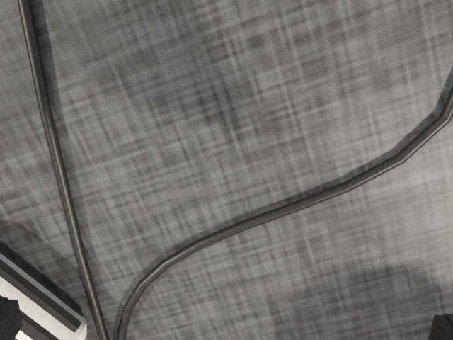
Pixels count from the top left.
hmm, point <31, 62>... left of my hand or right? left
What move in the gripper's own frame would carry the fingertips to point <180, 166>? left by 1 inch, up by 0 inches and forward by 2 inches
I need the distance from the fingertips to point <192, 317>. approximately 3 inches
